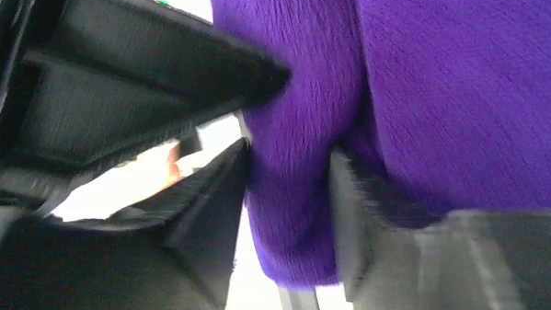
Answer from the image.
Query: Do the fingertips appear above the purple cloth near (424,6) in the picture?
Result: No.
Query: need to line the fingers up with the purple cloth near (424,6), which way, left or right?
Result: Easy: right.
